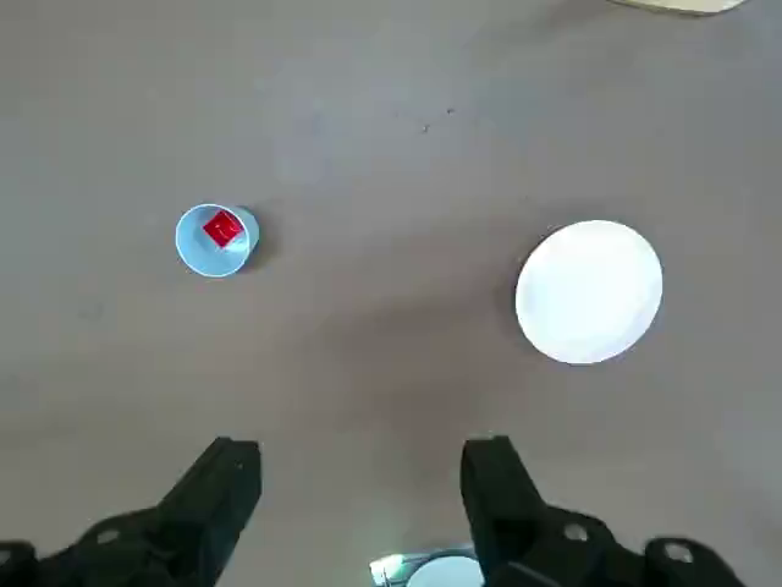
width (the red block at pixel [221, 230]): 36 millimetres
